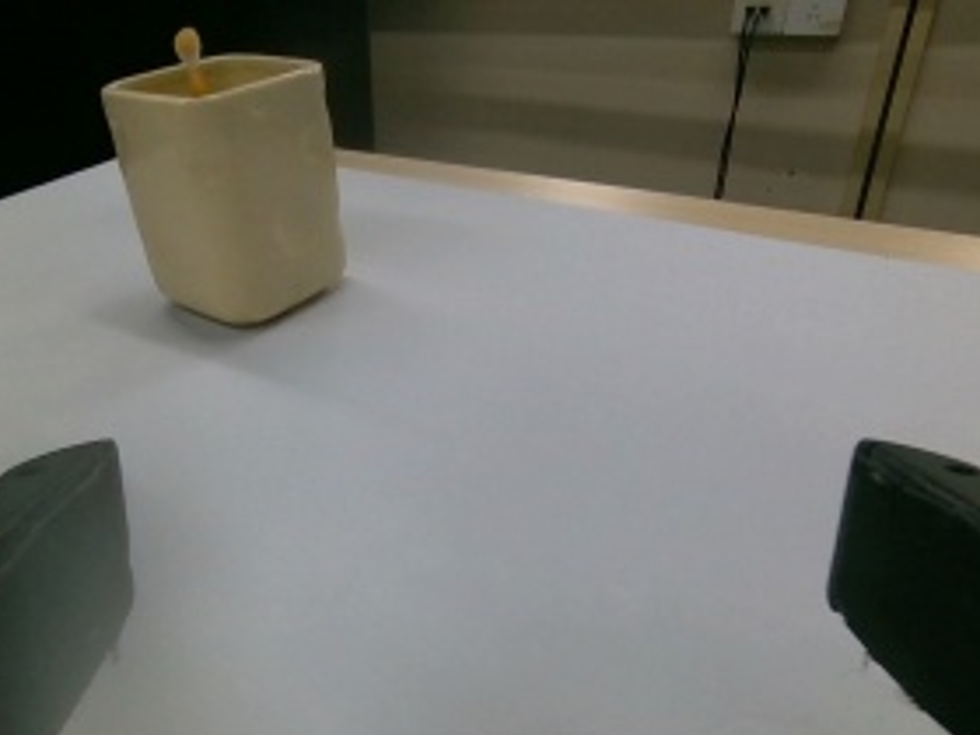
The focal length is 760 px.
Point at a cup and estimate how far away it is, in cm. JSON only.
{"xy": [225, 152], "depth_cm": 32.2}
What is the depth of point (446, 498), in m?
0.260
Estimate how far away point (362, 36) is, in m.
1.487
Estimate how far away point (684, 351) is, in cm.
32.4
